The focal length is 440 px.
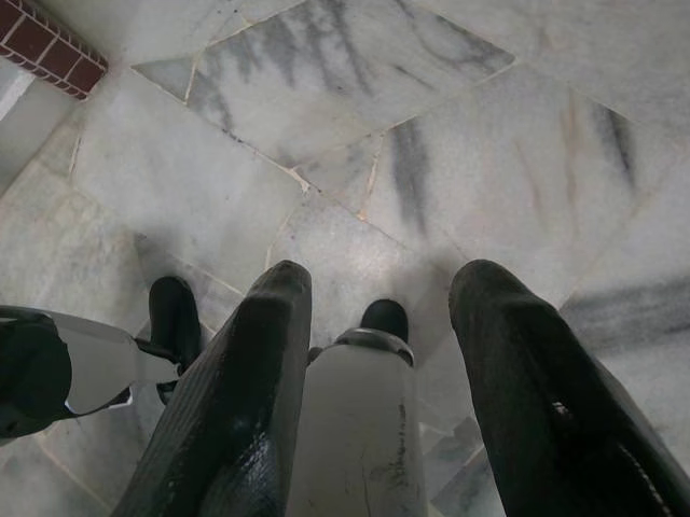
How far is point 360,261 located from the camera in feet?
2.090

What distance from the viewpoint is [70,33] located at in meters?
0.620

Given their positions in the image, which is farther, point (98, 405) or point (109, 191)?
point (109, 191)

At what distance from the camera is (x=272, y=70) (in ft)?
2.183

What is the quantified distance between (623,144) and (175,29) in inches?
27.28

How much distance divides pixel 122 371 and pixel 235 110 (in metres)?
0.412

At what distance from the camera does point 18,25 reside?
553 mm

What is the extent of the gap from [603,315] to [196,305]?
585mm

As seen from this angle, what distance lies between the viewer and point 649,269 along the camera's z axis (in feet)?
1.940

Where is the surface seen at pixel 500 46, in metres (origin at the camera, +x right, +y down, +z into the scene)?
(0.222, -0.297, 0.624)

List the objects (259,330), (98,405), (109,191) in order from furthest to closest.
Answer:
(109,191)
(98,405)
(259,330)

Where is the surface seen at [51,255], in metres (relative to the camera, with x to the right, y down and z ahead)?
(-0.475, 0.004, 0.698)

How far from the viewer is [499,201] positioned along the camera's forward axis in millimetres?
616

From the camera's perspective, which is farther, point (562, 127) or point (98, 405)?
point (562, 127)

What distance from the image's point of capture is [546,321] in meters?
0.070

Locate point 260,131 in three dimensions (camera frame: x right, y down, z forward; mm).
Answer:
(-130, -185, 664)

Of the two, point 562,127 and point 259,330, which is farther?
point 562,127

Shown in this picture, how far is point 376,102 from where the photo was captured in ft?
2.110

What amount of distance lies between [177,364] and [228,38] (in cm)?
50.0

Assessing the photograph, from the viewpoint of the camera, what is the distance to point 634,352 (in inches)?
23.19

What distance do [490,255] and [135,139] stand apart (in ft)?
1.881

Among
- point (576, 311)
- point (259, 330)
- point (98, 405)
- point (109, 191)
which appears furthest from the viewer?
point (109, 191)

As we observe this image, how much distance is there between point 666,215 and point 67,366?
726 mm
